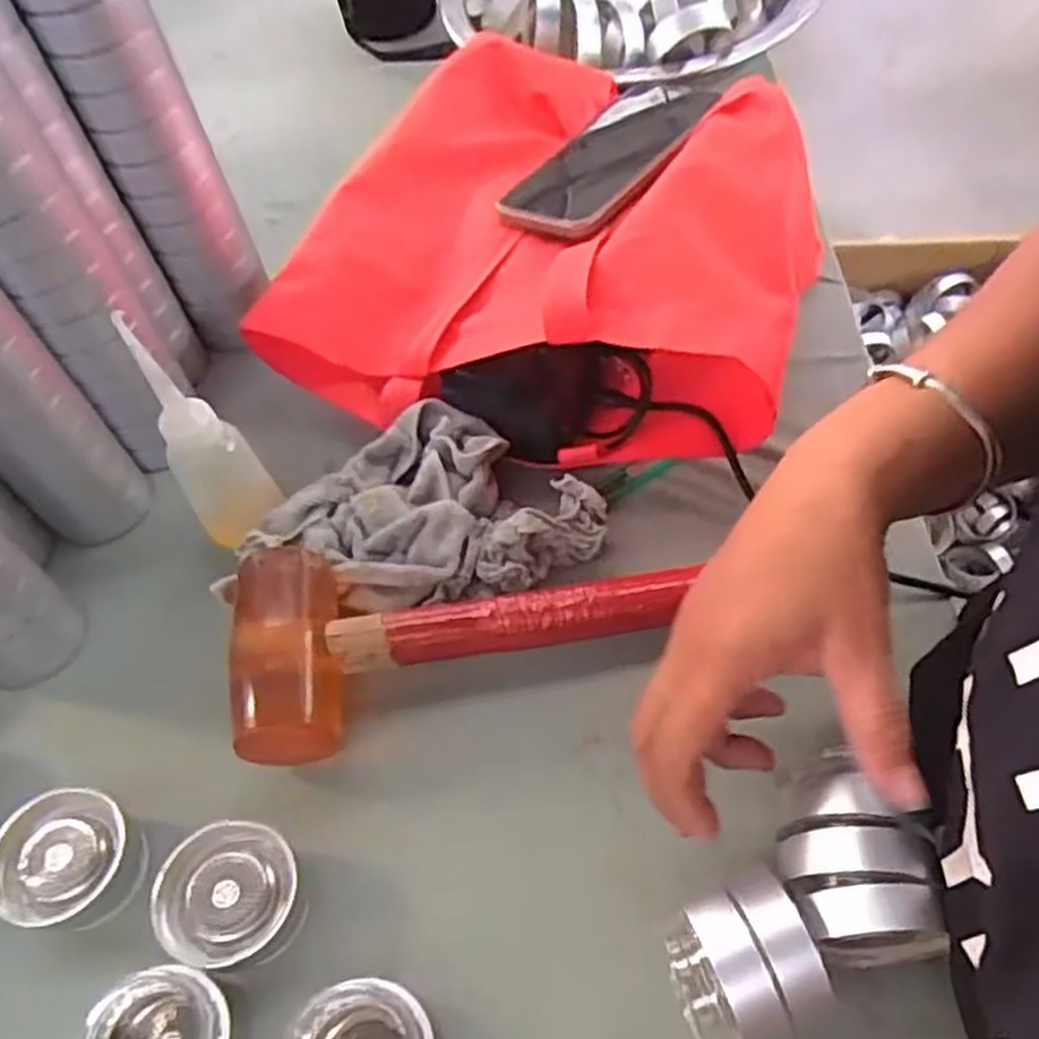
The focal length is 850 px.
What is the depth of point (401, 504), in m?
0.483
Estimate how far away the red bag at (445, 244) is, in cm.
55.9
